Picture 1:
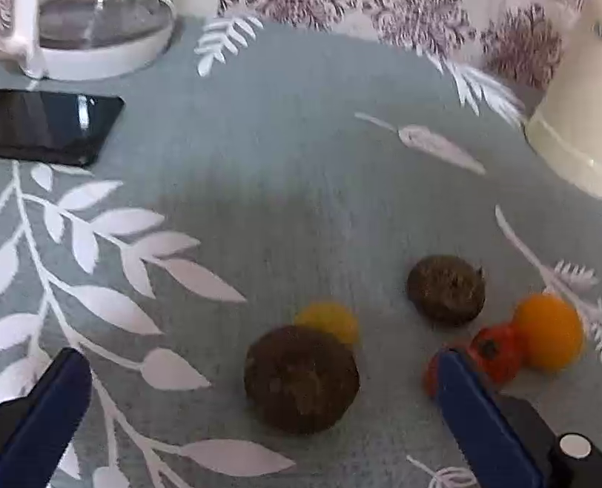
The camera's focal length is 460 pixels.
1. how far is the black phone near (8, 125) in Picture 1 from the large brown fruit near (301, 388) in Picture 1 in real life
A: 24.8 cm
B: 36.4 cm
A: 24.8 cm
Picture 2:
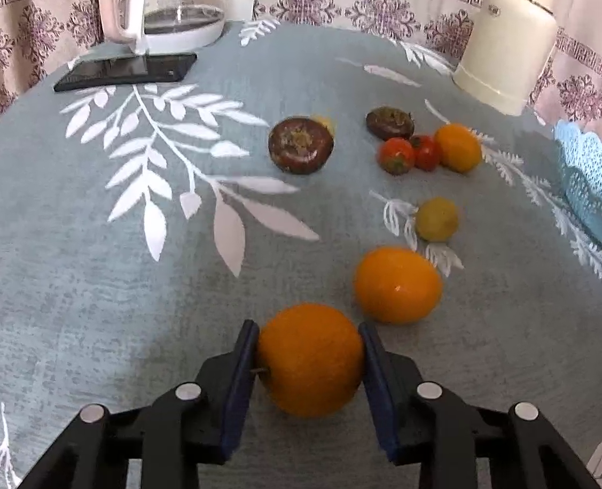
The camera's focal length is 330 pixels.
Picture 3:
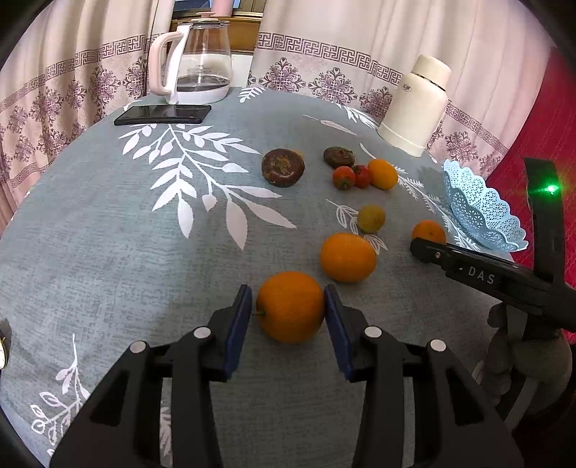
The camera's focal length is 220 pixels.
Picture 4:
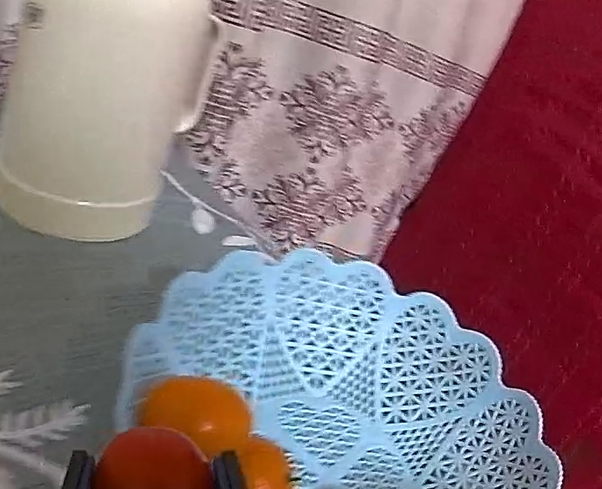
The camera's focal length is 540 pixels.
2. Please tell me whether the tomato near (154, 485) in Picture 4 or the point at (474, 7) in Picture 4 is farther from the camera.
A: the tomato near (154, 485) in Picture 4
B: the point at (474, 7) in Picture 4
B: the point at (474, 7) in Picture 4
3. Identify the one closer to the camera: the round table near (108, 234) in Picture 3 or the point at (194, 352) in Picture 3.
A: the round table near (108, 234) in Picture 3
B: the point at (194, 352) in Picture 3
B: the point at (194, 352) in Picture 3
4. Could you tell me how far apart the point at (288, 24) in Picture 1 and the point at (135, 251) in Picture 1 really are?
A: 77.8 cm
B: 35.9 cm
B: 35.9 cm
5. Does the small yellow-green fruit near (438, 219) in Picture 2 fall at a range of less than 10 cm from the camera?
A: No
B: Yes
A: No
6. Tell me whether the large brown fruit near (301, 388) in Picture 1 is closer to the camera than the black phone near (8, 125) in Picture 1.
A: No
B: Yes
B: Yes
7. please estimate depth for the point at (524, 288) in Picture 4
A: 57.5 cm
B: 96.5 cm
B: 96.5 cm
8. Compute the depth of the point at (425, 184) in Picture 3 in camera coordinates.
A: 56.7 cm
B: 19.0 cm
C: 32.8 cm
C: 32.8 cm
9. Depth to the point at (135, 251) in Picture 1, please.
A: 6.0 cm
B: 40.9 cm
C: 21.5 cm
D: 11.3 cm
C: 21.5 cm
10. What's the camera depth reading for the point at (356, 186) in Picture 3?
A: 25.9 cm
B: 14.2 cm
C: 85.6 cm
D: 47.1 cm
A: 25.9 cm
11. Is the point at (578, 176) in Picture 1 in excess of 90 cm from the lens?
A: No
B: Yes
A: No
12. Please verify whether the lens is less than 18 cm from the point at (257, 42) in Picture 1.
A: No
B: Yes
A: No
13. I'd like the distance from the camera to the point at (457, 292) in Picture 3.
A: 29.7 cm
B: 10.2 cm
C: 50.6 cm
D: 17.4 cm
D: 17.4 cm
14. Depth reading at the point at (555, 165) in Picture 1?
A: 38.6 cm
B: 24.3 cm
A: 38.6 cm
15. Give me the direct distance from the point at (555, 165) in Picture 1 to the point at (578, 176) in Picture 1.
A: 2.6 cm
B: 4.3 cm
A: 2.6 cm
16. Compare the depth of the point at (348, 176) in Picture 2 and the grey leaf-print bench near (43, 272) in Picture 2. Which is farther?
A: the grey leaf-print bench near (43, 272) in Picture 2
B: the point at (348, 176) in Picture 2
B: the point at (348, 176) in Picture 2
